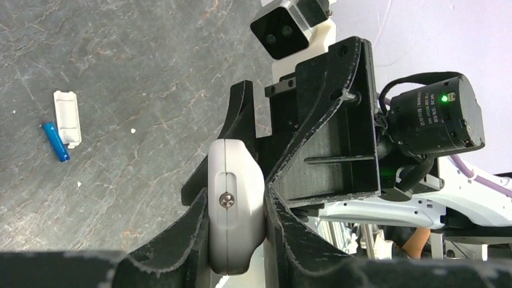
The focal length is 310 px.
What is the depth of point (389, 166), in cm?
29.5
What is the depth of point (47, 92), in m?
0.325
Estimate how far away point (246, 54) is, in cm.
65.7
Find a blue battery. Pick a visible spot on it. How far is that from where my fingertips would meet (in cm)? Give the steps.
Where the fingertips would meet: at (239, 194), depth ≈ 14.9 cm
Blue battery: at (49, 127), depth ≈ 31.9 cm
Forward = object depth − fingertip depth = 31.9 − 14.9 = 17.0 cm
Right of the fingertips ≈ -19.7 cm
Down from the fingertips ≈ -4.6 cm
Distance = √(forward² + right² + down²) = √(17.0² + (-19.7)² + (-4.6)²) = 26.4 cm
